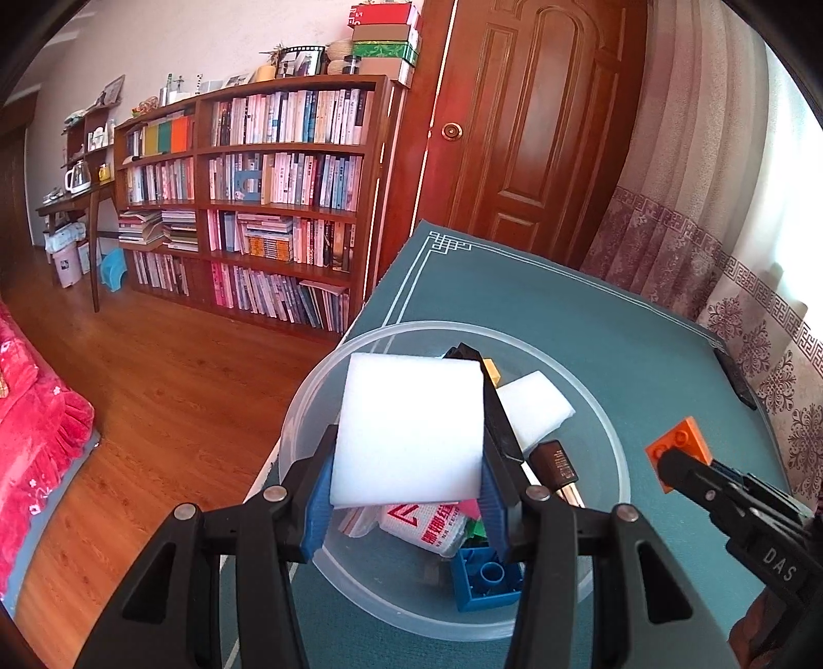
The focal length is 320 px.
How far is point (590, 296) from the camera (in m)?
0.45
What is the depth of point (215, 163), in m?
0.99
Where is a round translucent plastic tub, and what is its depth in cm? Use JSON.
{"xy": [398, 581], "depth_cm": 13.2}
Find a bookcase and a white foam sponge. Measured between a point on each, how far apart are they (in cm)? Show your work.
Bookcase: pixel (364, 214), depth ≈ 100.7 cm
White foam sponge: pixel (410, 433), depth ≈ 10.0 cm
Gap across the image ≈ 51.6 cm
Depth gap = 100.7 - 10.0 = 90.7 cm
Distance = √(gap across the image² + depth gap²) = √(51.6² + 90.7²) = 104.4 cm
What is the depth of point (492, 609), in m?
0.12
